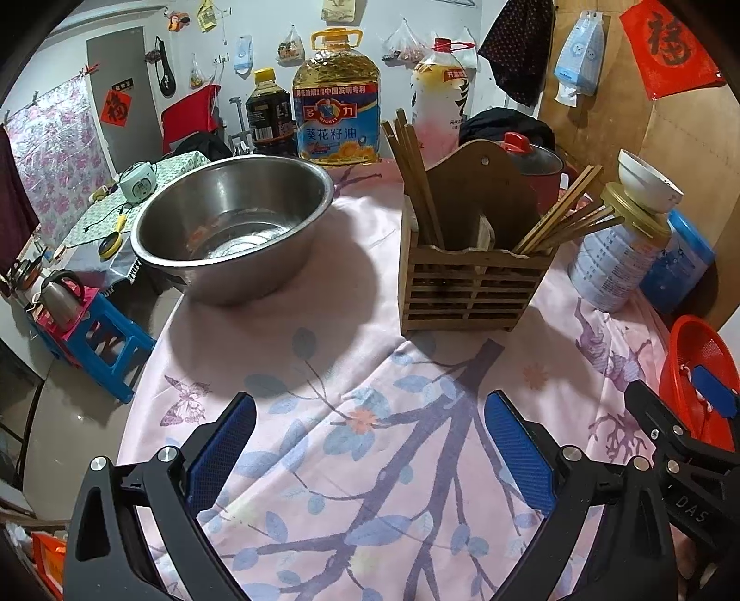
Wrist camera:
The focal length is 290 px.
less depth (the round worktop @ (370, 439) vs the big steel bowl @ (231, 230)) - the round worktop
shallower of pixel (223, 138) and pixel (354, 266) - pixel (354, 266)
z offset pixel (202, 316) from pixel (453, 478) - 99 millimetres
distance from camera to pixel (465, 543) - 179 millimetres
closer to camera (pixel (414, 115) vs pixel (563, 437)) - pixel (563, 437)
